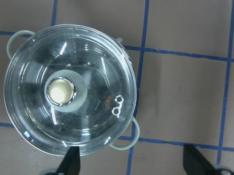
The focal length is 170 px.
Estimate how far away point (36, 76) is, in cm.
35.0
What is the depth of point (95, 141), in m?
0.32
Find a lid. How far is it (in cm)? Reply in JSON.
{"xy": [103, 73], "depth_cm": 37.7}
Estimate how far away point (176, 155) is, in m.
0.45
